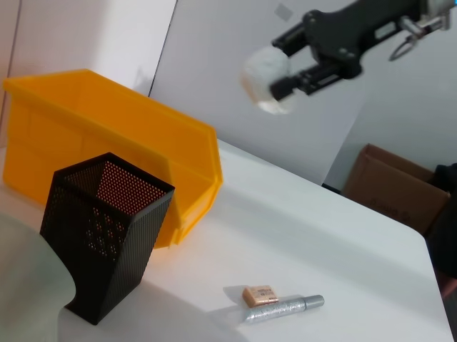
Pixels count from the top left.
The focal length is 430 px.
With a close-up lens at one fixed working distance, which of the eraser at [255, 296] or the pen holder at [107, 206] would take less scanning to image completely?
the eraser
If only a small patch of counter is free, is the eraser the better one to put there rather than the pen holder at [107, 206]?
yes
Where, left or right, would the pen holder at [107, 206] be in a top-bottom flipped copy of the picture?
left
